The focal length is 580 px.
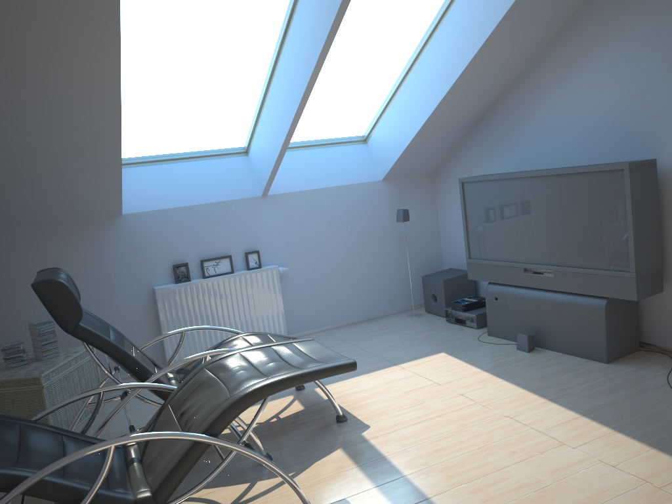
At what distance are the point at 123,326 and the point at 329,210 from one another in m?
2.33

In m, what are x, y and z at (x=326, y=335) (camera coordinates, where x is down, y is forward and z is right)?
(0.86, 6.02, -0.10)

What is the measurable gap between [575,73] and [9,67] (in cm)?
403

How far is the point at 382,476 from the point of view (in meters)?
3.09

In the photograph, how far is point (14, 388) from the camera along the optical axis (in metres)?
4.00

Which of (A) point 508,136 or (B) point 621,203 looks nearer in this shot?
(B) point 621,203

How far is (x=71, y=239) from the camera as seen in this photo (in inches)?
202

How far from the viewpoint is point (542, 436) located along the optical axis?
3298mm

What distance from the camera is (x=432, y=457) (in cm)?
323

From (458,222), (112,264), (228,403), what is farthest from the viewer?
(458,222)

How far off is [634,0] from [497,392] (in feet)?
9.57

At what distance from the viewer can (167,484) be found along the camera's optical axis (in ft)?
8.09

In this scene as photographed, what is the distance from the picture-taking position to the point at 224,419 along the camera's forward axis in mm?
2544

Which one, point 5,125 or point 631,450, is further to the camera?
point 5,125

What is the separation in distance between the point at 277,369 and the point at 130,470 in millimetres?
839

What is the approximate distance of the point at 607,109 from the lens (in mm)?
4451

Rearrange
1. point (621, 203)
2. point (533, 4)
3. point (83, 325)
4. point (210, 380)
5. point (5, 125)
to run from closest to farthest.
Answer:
point (210, 380), point (83, 325), point (5, 125), point (621, 203), point (533, 4)

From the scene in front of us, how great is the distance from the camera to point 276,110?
16.5 feet

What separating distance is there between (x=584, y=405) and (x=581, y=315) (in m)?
0.96

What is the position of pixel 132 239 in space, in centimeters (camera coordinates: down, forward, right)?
(-11, 533, -187)

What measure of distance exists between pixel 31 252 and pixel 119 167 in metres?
1.21

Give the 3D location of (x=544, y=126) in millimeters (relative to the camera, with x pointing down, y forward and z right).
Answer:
(-1090, 5049, 1808)
